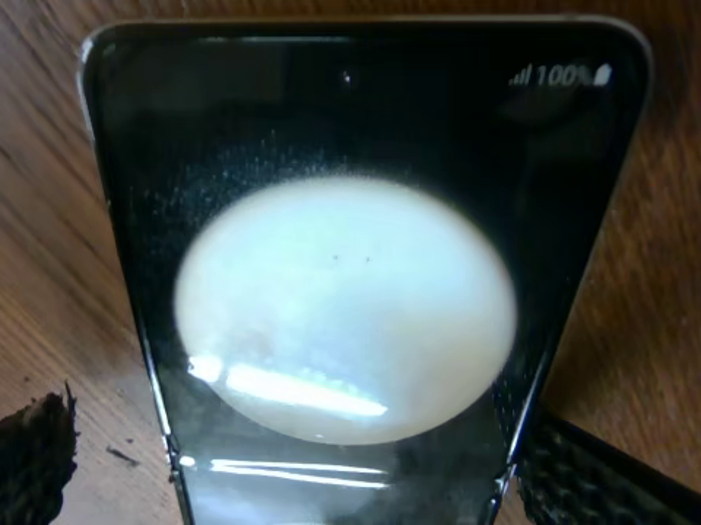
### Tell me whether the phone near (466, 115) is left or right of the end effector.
right

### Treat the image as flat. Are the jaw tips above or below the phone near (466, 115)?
below

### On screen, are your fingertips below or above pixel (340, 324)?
below

